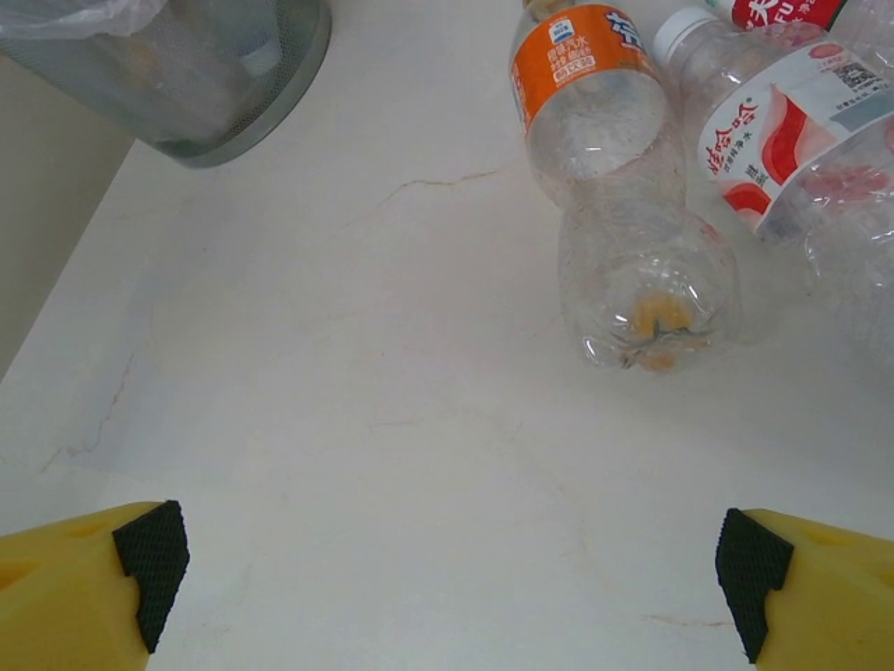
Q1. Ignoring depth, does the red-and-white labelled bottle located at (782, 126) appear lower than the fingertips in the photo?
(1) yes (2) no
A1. 2

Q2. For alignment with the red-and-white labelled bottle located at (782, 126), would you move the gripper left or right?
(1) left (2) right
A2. 2

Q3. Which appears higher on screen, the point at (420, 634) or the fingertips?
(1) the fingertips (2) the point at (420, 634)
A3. 1

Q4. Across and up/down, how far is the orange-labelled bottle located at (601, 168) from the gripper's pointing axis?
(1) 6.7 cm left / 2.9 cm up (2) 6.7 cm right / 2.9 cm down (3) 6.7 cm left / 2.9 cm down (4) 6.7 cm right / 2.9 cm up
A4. 4

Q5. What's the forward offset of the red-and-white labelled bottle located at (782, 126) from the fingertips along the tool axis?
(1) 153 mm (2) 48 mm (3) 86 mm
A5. 1

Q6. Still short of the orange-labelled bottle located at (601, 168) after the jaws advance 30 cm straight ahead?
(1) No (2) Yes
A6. 1

